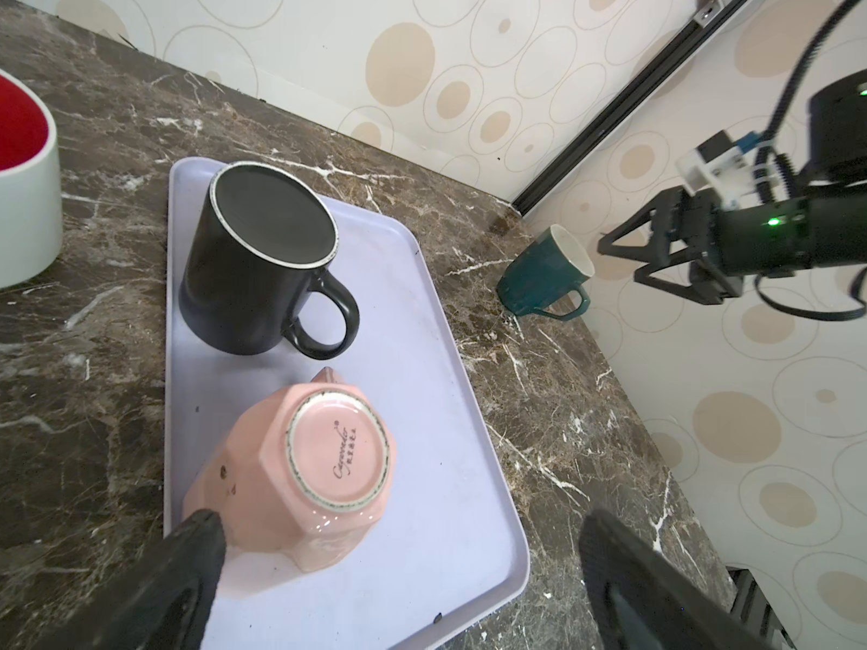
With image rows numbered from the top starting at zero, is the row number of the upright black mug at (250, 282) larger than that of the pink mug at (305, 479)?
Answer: no
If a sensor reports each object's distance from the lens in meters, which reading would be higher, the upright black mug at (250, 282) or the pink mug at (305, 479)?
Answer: the upright black mug
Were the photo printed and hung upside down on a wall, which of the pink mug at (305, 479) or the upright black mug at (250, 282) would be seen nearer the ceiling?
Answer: the pink mug
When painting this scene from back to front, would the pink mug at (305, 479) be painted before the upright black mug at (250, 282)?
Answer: no
